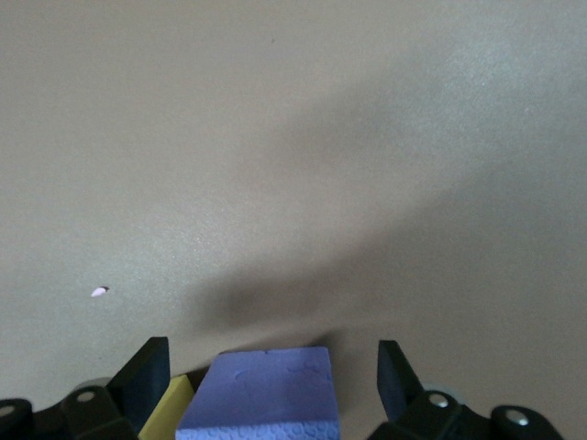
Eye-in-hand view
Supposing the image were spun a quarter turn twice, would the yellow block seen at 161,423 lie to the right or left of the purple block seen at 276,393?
right

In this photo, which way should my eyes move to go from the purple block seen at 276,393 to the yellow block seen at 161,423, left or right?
left

